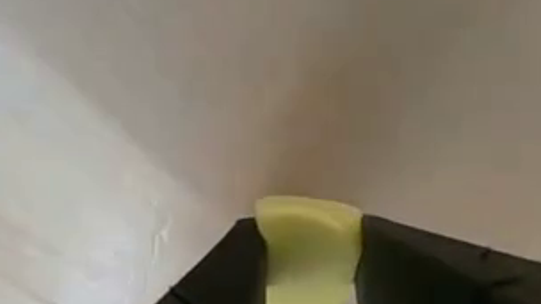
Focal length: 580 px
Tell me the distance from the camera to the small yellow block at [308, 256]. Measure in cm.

About 10.6cm

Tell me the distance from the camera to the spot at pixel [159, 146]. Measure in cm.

About 12.7cm

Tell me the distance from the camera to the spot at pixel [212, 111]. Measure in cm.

About 12.0cm

